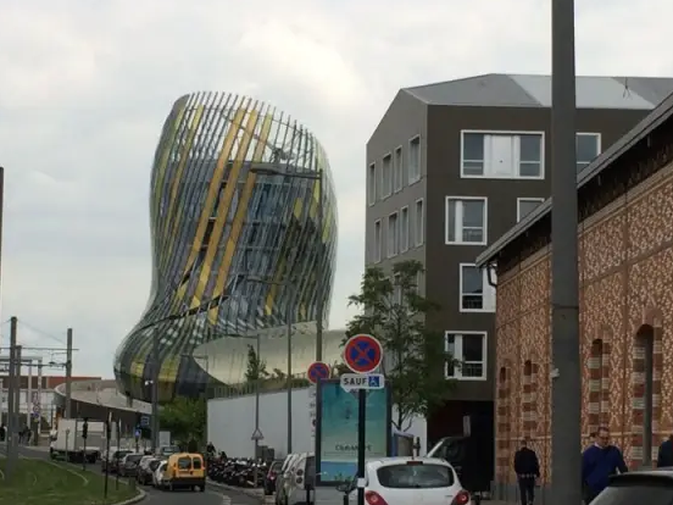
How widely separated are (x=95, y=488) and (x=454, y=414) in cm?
1562

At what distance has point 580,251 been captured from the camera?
37214 mm

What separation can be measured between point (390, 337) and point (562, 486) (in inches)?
1534

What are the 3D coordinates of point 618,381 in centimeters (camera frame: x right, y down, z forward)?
(619, 282, 3303)

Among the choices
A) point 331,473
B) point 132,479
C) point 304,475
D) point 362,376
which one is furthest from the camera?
point 132,479

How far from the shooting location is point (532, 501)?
38153 millimetres

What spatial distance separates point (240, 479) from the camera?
76.2 metres

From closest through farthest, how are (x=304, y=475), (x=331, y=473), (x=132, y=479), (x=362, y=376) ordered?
1. (x=362, y=376)
2. (x=331, y=473)
3. (x=304, y=475)
4. (x=132, y=479)

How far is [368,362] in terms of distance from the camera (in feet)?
62.7

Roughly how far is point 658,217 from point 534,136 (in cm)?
3511

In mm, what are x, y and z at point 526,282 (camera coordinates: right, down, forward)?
(5538, 873, 43986)

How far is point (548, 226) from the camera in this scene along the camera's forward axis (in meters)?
40.5

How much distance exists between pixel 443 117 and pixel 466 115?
100 centimetres

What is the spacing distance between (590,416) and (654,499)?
2528cm

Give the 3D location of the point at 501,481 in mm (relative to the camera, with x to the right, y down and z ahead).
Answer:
(5241, 7252, 47709)

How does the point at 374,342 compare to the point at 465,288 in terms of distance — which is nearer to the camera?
the point at 374,342

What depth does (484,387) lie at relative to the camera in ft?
211

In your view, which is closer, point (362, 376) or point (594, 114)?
point (362, 376)

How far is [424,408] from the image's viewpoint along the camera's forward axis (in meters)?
50.6

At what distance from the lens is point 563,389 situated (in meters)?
13.2

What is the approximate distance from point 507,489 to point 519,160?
2136 cm

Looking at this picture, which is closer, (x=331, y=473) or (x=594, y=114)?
(x=331, y=473)

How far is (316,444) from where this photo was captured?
28.3m
